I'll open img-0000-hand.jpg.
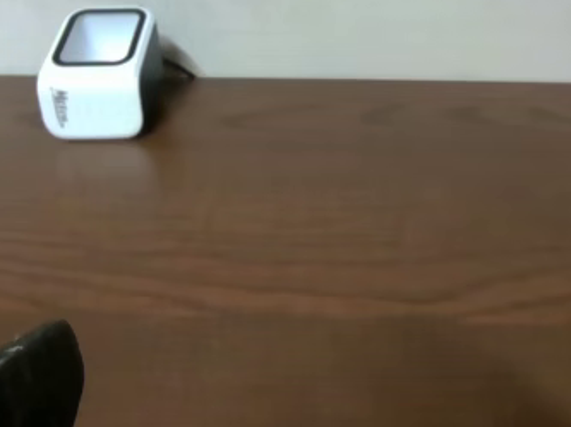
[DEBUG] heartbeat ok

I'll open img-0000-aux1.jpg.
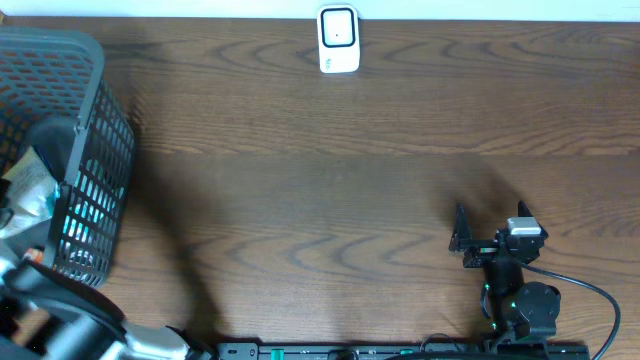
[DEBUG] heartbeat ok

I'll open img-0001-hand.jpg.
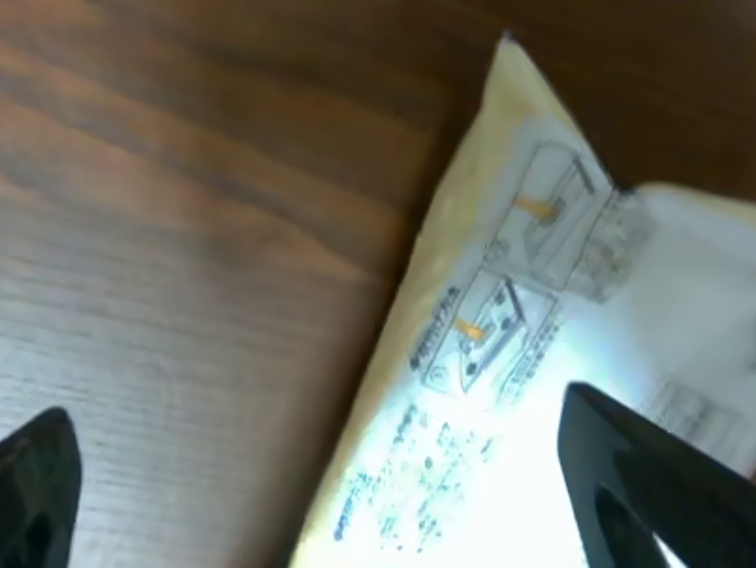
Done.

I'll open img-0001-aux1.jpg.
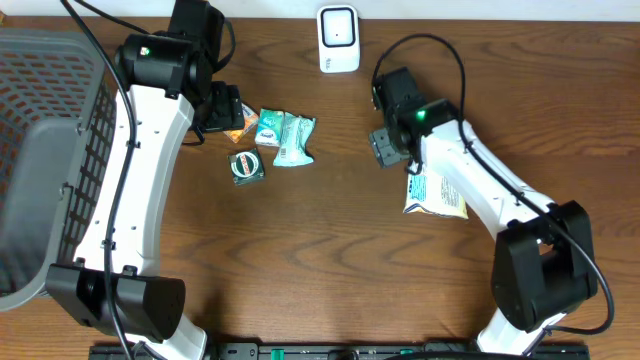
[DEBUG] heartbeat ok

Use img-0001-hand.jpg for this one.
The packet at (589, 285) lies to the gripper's right.
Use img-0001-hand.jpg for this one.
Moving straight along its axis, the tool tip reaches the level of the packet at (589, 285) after 79 millimeters.
